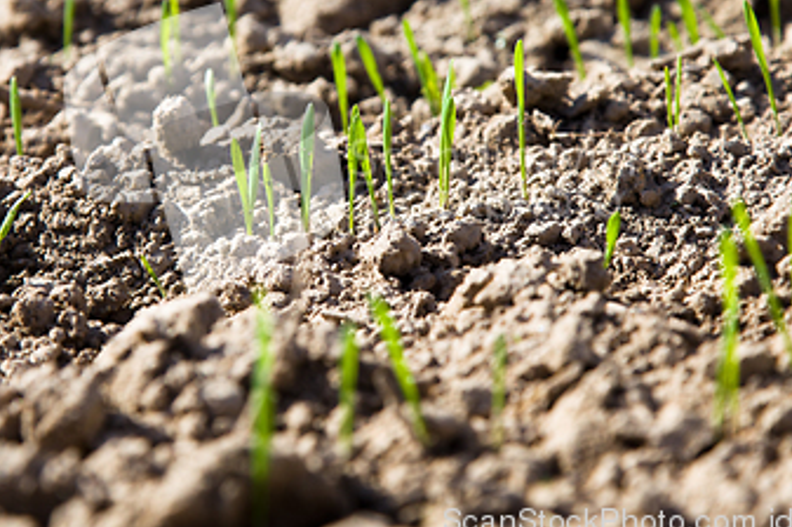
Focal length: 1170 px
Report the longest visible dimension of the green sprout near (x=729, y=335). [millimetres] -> 43
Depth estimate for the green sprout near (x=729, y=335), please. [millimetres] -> 257
